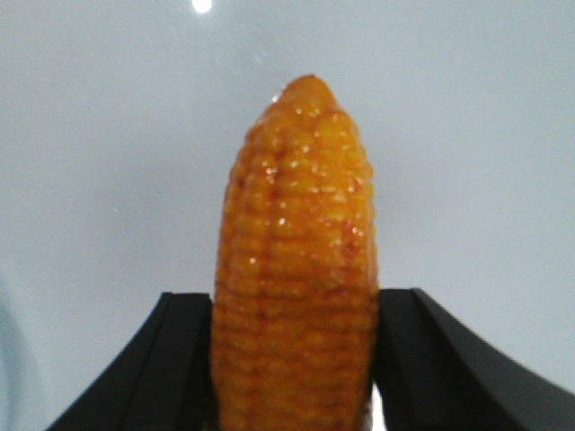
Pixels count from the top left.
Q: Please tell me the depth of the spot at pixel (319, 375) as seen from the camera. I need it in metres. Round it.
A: 0.09 m.
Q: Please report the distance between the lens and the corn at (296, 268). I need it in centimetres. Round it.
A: 9 cm.
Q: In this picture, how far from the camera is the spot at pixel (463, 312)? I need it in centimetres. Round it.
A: 22 cm.
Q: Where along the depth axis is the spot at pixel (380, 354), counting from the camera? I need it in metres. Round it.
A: 0.10 m.
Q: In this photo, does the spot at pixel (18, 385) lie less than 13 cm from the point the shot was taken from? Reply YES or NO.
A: NO.
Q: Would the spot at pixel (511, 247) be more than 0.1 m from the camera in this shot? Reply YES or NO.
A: YES.
